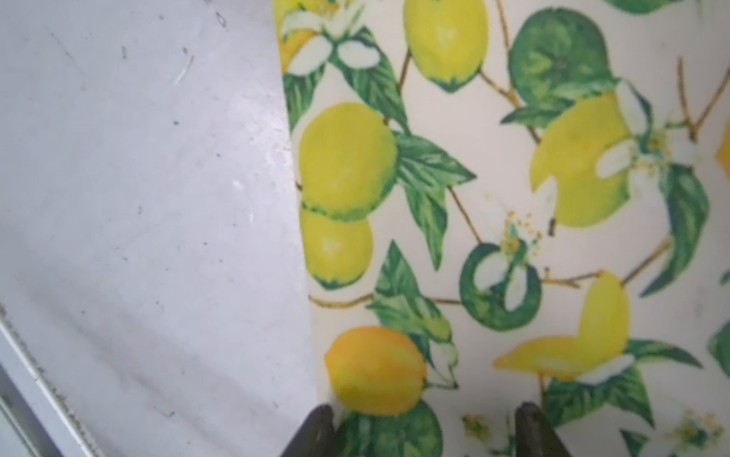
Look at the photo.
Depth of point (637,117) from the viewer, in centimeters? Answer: Close to 7.5 centimeters.
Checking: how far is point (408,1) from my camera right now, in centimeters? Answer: I'd say 8.1 centimeters.
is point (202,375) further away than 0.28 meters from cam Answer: no
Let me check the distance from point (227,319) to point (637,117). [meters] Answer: The distance is about 0.111 meters.
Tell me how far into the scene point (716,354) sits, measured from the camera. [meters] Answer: 0.079 meters.
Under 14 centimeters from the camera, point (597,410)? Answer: yes
